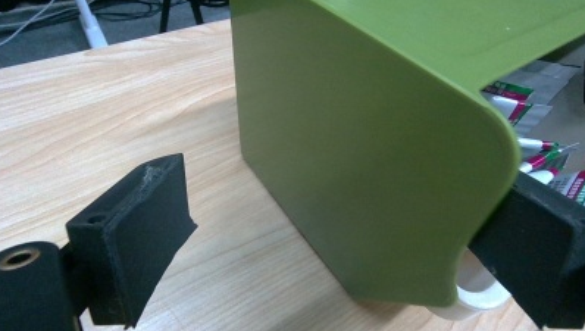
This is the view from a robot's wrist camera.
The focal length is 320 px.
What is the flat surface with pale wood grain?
A table top
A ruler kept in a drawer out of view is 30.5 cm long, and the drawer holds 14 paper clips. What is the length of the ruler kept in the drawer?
30.5 cm
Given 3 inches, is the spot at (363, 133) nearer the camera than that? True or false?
false
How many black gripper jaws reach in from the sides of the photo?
There are two black gripper jaws.
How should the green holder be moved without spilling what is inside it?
Grip it firmly and move it slowly, without tipping its open side downward.
